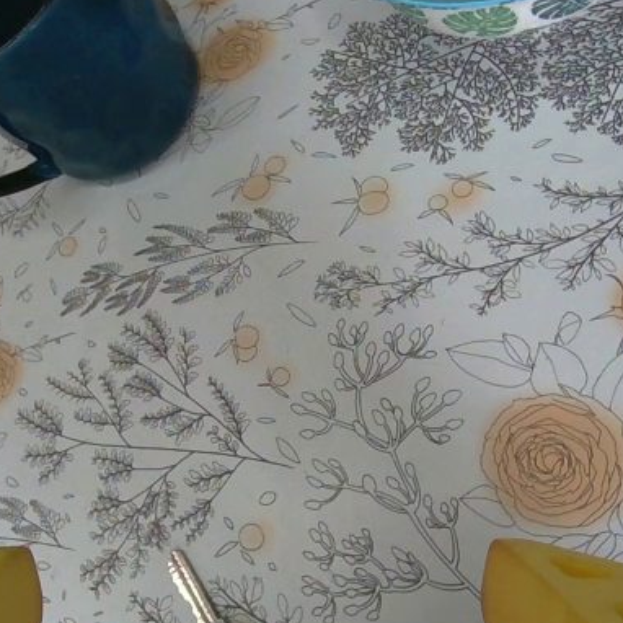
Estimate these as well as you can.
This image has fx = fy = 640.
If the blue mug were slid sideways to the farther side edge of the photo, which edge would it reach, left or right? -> Right.
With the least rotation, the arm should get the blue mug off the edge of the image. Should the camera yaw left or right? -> Right.
